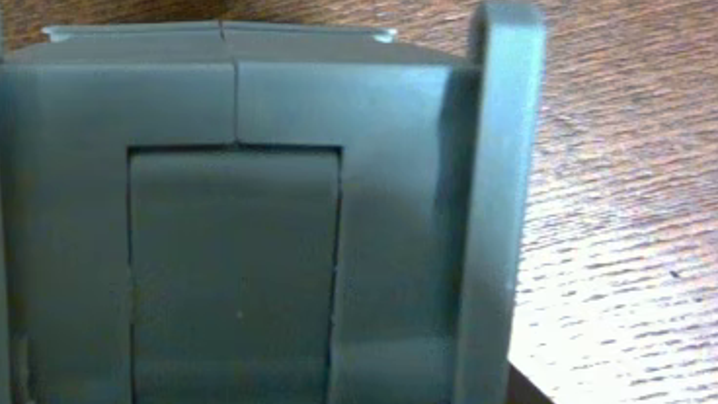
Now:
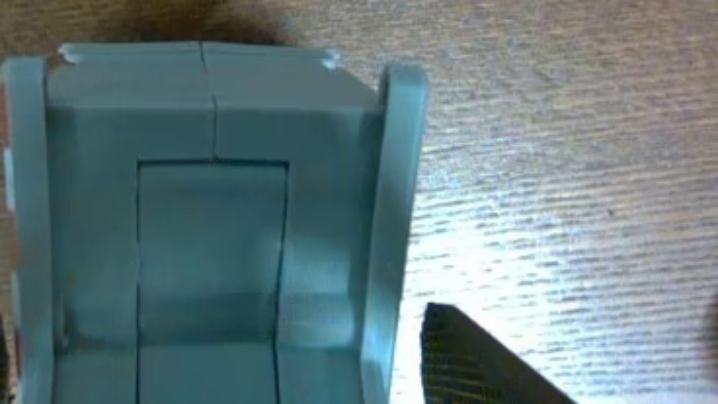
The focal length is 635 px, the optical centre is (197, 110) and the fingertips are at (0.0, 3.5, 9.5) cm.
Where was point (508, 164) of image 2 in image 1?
[536, 230]
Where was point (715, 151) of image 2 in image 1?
out of view
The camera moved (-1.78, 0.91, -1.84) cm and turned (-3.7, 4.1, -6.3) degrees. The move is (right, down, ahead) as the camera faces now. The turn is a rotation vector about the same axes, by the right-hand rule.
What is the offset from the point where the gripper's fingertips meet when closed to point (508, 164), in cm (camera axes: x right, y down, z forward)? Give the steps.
Match in image 1: (536, 230)
Lens distortion: small
Without the rotation = (536, 230) rotated by (3.7, -4.1, 6.3) degrees = (464, 217)
Shift in y = 217 - 164 = 53 px
Pixels from centre = 217 - 110 = 107 px
Depth = (focal length * move down - pixels from centre * move ahead) / shift = (635 * 0.91 - 107 * (-1.84)) / 53 = (577.85 - (-196.88)) / 53 = 774.73 / 53 = 14.6 cm
Right of the camera = (x - centre x) * depth / focal length = (508 - 197) * 14.6 / 635 = 7.2 cm
Down from the camera = (y - centre y) * depth / focal length = (164 - 110) * 14.6 / 635 = 1.2 cm
From the fingertips = (right, down, depth) - fingertips = (7.2, 1.2, 14.6) - (0.0, 3.5, 9.5) = (7.2, -2.3, 5.1) cm
Would the fingertips close on that exact spot? no
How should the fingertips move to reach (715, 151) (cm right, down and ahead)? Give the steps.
Match in image 1: out of view, so can't triangulate
Depth: about 14.6 cm
Right of the camera: about 12.1 cm
Down from the camera: about 0.9 cm
From the fingertips = (right, down, depth) - fingertips = (12.1, 0.9, 14.6) - (0.0, 3.5, 9.5) = (12.1, -2.6, 5.1) cm
Would the fingertips close on that exact spot? no
